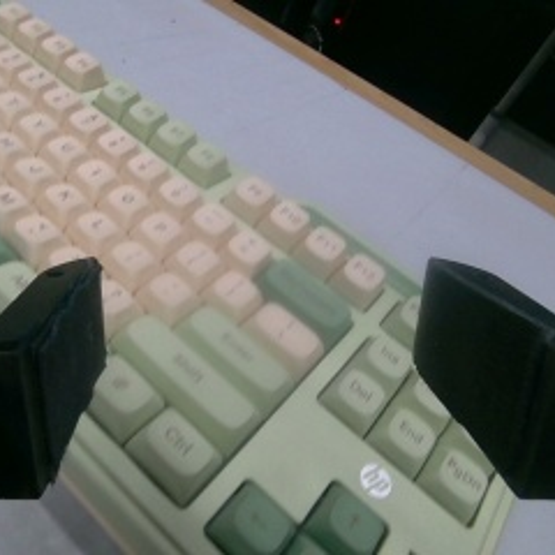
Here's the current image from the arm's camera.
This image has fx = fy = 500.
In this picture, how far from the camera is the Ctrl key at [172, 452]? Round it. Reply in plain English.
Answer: Looks like 5 inches.
